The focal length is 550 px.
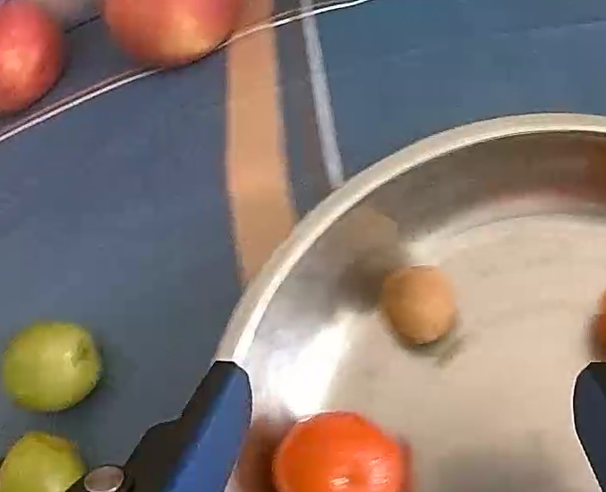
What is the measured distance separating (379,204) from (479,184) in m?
0.037

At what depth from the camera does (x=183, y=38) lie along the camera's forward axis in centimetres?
26.5

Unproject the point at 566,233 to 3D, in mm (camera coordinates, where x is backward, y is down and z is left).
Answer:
(-186, -4, -97)

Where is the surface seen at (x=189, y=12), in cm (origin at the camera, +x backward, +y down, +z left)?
(-25.6, -11.5, 6.1)

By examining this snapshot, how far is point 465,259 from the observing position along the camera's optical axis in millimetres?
195

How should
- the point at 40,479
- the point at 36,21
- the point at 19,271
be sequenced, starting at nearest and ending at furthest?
1. the point at 40,479
2. the point at 19,271
3. the point at 36,21

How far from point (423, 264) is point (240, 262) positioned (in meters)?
0.073

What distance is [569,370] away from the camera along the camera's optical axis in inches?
6.67

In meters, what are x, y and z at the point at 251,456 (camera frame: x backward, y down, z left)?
(-0.172, 0.069, 0.019)

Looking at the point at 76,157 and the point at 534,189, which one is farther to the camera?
the point at 76,157

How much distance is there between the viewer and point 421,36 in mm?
246

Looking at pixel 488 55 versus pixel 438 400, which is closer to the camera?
pixel 438 400

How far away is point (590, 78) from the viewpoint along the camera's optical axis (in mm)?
210

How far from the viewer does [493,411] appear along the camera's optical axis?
173 millimetres

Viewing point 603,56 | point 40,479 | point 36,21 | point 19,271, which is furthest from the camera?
point 36,21

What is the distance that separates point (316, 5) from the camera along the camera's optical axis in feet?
0.916

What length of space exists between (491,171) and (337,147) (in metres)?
0.067

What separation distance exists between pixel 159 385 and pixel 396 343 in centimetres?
9.6

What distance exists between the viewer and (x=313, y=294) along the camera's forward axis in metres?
0.189

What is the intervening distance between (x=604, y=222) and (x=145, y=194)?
0.652ft

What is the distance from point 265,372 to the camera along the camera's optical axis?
0.593 ft

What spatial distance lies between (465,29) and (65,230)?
22.1 cm
